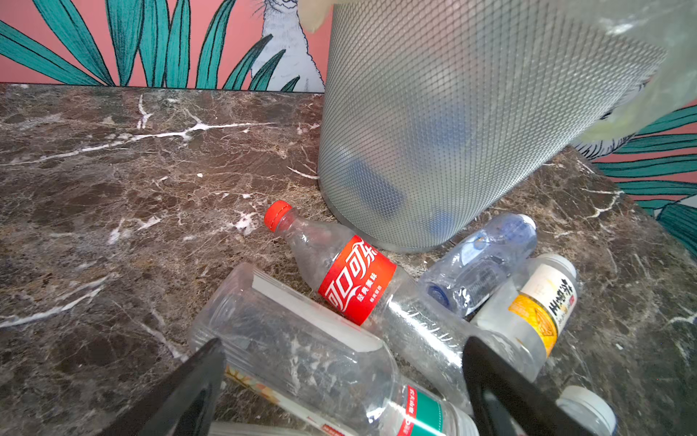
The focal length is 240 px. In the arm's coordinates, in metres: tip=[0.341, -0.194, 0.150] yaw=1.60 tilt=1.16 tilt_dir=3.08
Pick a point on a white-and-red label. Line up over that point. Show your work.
White-and-red label: at (361, 271)
Where the gripper would land: (312, 380)
Error right in the picture ~ 0.035 m
Error up in the picture ~ 0.070 m
Picture right, in the arm's axes = (cos(yaw), sin(yaw)) = (cos(1.60), sin(1.60)) = (-0.029, 1.000)
Picture up, in the arm's axes = (-sin(yaw), cos(yaw)) = (-1.000, -0.029)
Move = error right * picture right + error up * picture up = 0.035 * (-0.029, 1.000) + 0.070 * (-1.000, -0.029) = (-0.071, 0.033) m
Goal = tip + move = (0.341, -0.194) + (-0.071, 0.033) = (0.270, -0.161) m
Length of the move = sqrt((-0.071)**2 + 0.033**2) = 0.078 m
Already lined up (within 0.02 m)? 0.078 >= 0.02, so no
